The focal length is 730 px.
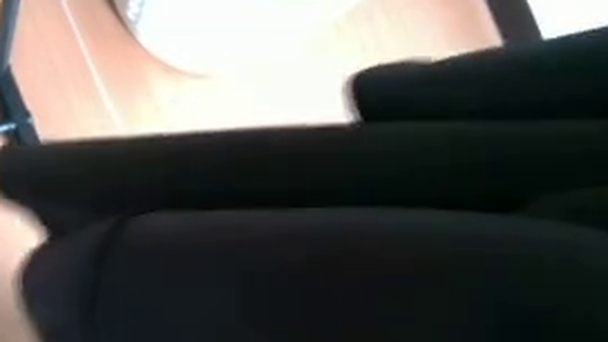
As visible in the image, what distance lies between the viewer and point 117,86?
1205 mm

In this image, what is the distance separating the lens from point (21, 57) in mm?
1144

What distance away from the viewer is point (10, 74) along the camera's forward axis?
1.10 meters

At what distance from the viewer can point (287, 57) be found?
1.37m

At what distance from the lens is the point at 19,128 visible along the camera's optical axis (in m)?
1.08

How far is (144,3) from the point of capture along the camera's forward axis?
110.2 cm

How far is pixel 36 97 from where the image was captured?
1.14 metres

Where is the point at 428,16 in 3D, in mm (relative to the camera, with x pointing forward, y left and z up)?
(1535, -235, 297)

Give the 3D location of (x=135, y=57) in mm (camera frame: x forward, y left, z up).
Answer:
(1231, 283, 191)

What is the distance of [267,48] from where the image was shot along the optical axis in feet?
3.85

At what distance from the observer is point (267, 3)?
987mm

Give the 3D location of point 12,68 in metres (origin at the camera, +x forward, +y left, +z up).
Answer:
(1.130, 0.459, 0.164)
